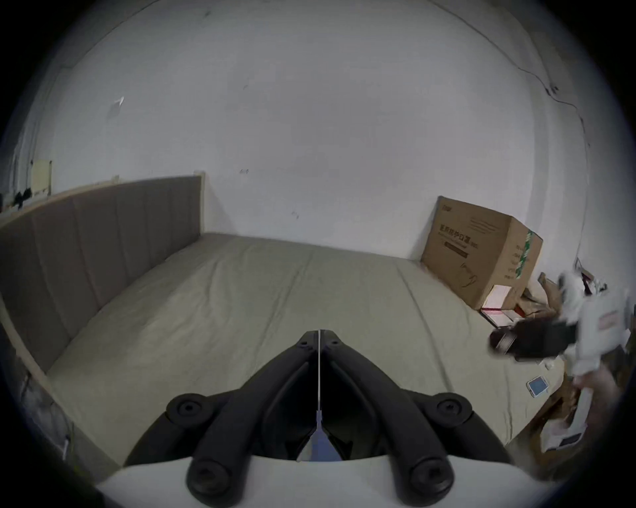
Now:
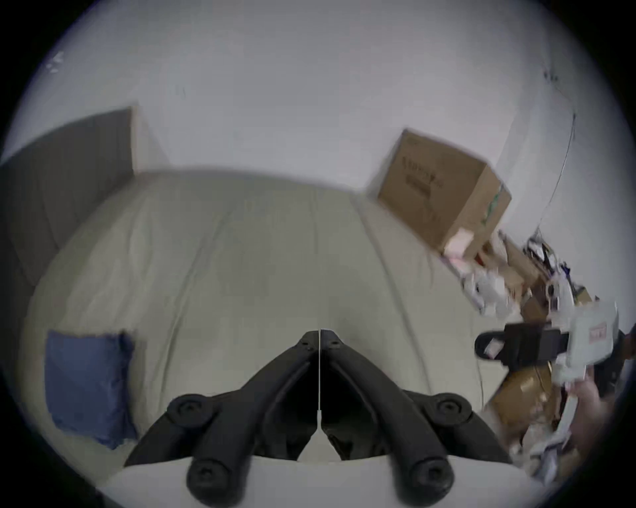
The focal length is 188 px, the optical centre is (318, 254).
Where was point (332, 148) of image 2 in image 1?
[377, 221]
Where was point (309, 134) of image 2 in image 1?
[356, 210]
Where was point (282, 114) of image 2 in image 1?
[332, 193]
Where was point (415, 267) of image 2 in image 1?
[453, 326]
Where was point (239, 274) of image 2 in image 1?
hidden
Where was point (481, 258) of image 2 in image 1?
[521, 306]
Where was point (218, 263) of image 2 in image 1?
[289, 324]
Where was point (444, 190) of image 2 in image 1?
[478, 250]
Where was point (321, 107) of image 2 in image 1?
[365, 185]
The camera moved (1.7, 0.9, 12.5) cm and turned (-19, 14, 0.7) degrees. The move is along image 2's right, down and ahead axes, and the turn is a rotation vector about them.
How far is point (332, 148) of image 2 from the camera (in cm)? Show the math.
Match in image 1: (377, 221)
Lens distortion: too large to triangulate
Depth by eye ≈ 93.4 cm
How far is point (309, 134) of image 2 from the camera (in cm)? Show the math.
Match in image 1: (356, 210)
Lens distortion: too large to triangulate
Depth by eye ≈ 85.0 cm
